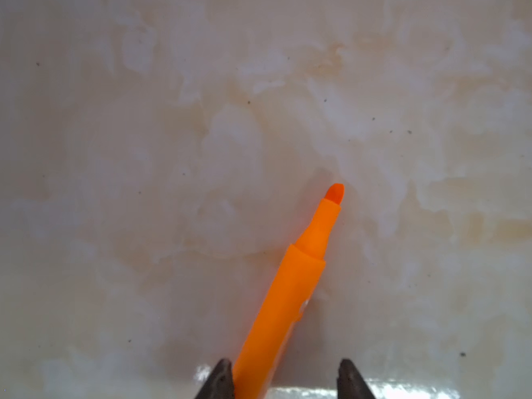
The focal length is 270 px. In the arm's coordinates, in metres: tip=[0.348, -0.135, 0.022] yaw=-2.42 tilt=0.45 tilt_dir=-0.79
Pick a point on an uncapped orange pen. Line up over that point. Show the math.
Uncapped orange pen: at (284, 298)
Spot straight below the gripper: (281, 366)
Gap right in the picture ≈ 0.001 m
Gap up in the picture ≈ 0.024 m
Picture right, in the arm's axes = (cos(yaw), sin(yaw)) = (cos(-2.42), sin(-2.42)) = (-0.751, -0.661)
Picture up, in the arm's axes = (-sin(yaw), cos(yaw)) = (0.661, -0.751)
Move = gap right × picture right + gap up × picture up = 0.001 × (-0.751, -0.661) + 0.024 × (0.661, -0.751) = (0.015, -0.019) m
New position = tip + move = (0.348, -0.135) + (0.015, -0.019) = (0.363, -0.154) m
Distance to move = √(0.015² + (-0.019)²) = 0.024 m
Already lined up (within 0.02 m)? 0.024 ≥ 0.02, so no
